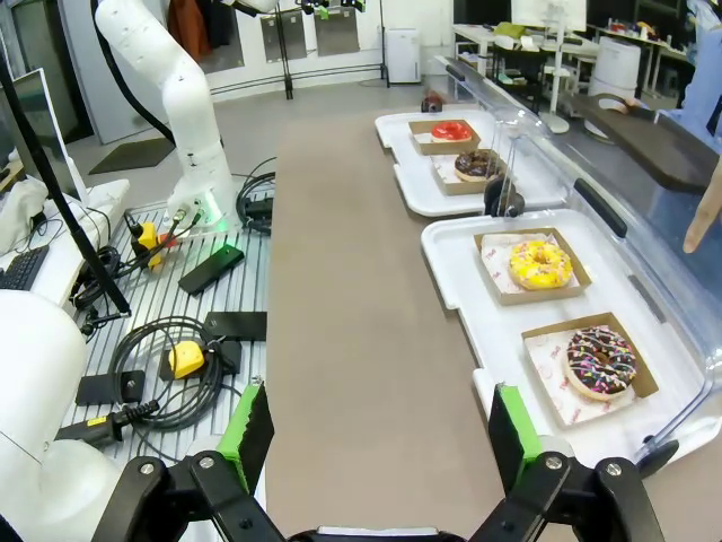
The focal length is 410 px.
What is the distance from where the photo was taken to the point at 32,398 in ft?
0.745

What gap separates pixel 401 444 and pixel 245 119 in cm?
387.5

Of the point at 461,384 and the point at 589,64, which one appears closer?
the point at 461,384

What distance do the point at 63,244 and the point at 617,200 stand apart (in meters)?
1.173

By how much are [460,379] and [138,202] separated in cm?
290.1

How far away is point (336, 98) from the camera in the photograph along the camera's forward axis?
3866 mm

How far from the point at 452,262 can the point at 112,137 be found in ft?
14.691

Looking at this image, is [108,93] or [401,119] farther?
[108,93]

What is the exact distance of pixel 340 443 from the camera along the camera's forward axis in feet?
1.370

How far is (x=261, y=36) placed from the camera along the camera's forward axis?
373.9 centimetres

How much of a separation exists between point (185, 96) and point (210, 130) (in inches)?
4.54

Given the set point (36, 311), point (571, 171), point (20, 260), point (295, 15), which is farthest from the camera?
point (295, 15)

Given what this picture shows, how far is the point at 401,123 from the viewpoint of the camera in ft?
3.208

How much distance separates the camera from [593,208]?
14.52 inches

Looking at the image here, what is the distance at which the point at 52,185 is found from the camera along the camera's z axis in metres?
0.459

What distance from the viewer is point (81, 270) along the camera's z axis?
0.828m

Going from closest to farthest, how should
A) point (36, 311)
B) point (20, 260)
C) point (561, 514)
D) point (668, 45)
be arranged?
point (561, 514) < point (36, 311) < point (20, 260) < point (668, 45)

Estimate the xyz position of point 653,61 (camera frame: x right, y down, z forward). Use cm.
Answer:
(418.4, -313.4, 415.8)

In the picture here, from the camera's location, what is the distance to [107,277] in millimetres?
603

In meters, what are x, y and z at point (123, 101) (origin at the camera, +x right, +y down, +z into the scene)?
(-2.477, -1.862, 3.458)

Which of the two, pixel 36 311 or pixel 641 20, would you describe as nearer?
pixel 36 311

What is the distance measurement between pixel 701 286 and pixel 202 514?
0.436 metres

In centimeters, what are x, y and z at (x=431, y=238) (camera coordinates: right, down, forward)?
(10.6, -6.3, 61.6)
